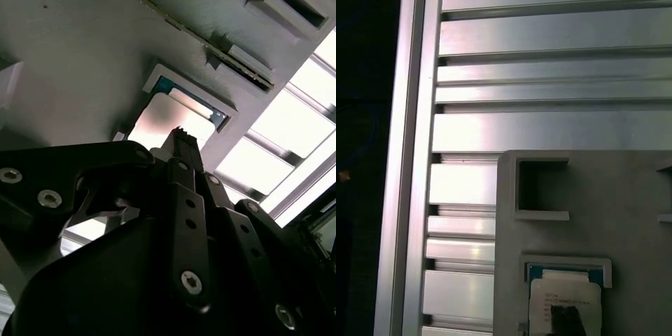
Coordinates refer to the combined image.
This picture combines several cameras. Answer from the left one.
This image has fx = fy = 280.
What is the distance between the camera and the cpu located at [169, 122]?
a. 26 inches
b. 7 inches
c. 13 inches

b.

Let me know how far beyond pixel [68, 206] pixel [99, 106] sits along the viewing direction.
a. 11 inches
b. 6 inches
c. 4 inches
d. 2 inches

c.

What depth would a depth sensor at the camera report for pixel [249, 14]?
a. 3 inches
b. 6 inches

b.

What's the depth to pixel [199, 94]?
a. 4 inches
b. 6 inches
c. 3 inches

b.

How far would I have to move to get from the cpu located at [169, 122] to pixel [249, 14] in a straight line?
a. 27 inches
b. 13 inches
c. 3 inches
d. 6 inches

c.

Checking: how far is pixel [134, 133] from pixel [99, 106] in inches? No need to be exact.

1 inch

